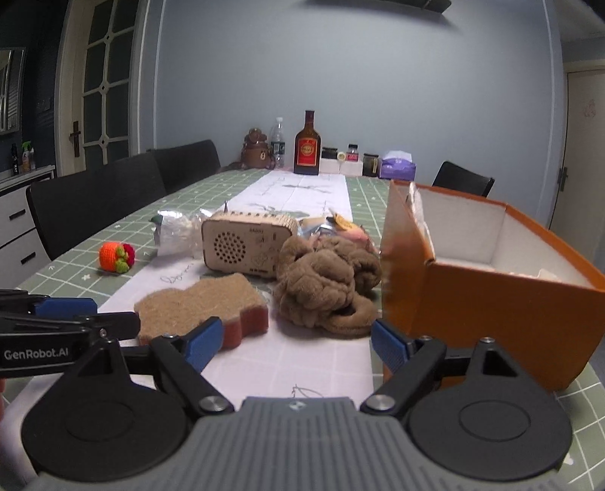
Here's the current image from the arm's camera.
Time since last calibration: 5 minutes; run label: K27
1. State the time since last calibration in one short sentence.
The time since last calibration is 5 minutes.
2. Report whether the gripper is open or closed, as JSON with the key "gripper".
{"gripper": "open"}
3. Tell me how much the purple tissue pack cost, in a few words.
Can't tell from the photo.
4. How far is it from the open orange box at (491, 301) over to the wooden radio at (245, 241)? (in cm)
26.2 centimetres
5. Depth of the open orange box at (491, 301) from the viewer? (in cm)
14.9 centimetres
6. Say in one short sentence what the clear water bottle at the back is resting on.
The clear water bottle is on the table.
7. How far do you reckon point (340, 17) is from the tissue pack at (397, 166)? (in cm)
71.7 centimetres
